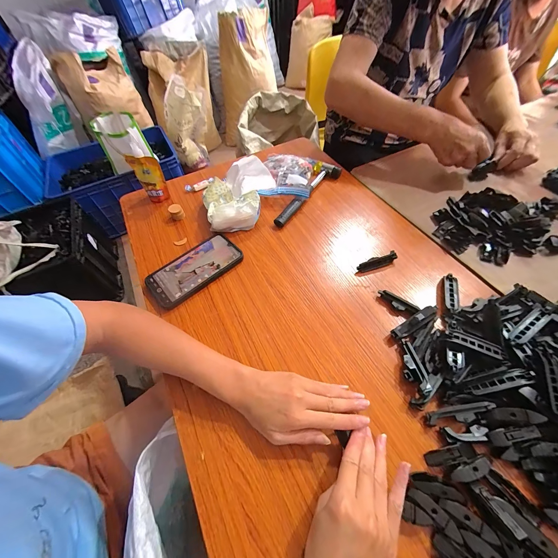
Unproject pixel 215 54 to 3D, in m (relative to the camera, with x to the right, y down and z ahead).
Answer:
(-0.443, -1.576, 1.777)

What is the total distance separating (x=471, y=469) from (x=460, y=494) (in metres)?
0.028

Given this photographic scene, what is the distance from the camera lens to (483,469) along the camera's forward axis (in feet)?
0.876

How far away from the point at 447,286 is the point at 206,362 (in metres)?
0.376

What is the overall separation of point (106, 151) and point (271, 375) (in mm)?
1412

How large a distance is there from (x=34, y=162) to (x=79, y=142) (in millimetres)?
414

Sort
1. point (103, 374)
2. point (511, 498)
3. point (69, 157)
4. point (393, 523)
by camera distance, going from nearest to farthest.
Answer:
point (393, 523), point (511, 498), point (103, 374), point (69, 157)

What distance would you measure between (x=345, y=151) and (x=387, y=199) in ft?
1.258

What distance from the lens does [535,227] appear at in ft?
1.461

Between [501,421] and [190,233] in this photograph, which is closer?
[501,421]

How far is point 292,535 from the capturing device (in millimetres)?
256

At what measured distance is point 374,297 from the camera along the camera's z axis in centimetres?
40.7

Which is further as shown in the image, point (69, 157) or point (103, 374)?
point (69, 157)

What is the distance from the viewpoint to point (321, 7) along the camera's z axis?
2032 millimetres

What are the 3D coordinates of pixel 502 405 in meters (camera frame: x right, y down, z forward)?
(0.252, 0.143, 0.287)

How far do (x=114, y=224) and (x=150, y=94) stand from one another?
1.185 m

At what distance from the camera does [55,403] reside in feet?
2.008

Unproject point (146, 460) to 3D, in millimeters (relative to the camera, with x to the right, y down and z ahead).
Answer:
(-176, 242, 338)

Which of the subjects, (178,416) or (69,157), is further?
(69,157)

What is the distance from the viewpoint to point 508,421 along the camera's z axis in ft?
0.922

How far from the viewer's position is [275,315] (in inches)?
15.62

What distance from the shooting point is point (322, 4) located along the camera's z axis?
6.513ft

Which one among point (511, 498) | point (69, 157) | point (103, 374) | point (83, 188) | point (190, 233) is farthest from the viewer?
point (69, 157)
